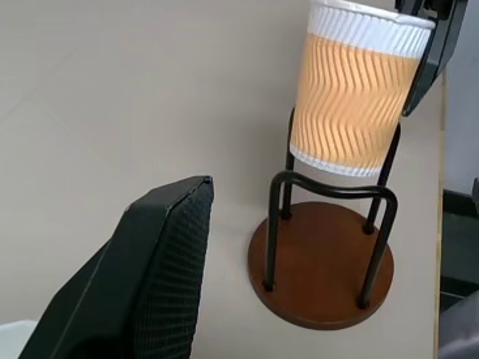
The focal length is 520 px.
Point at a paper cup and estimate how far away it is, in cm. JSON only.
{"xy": [363, 50], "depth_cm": 24.3}
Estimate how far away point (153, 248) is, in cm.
7.0
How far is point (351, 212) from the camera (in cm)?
38.5
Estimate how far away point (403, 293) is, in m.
0.352
